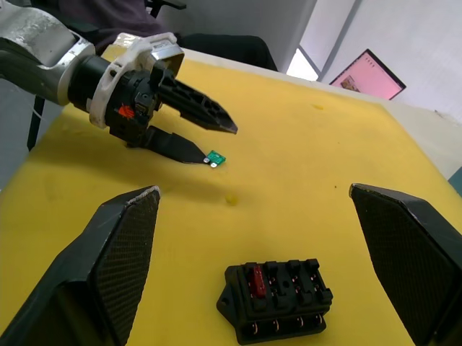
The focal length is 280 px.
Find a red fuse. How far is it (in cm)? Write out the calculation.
Pixel: (258, 290)
Endpoints: (258, 265), (258, 298)
Size in pixels = 298 - 265 = 33 px
True size ≈ 2.0 cm
Distance = focal length · true size / size in pixels = 280 · 2.0 / 33 = 17.0 cm
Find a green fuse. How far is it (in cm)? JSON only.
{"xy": [214, 158], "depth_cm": 30.6}
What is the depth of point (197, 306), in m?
0.192
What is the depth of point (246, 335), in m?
0.180
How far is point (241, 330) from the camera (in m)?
0.179
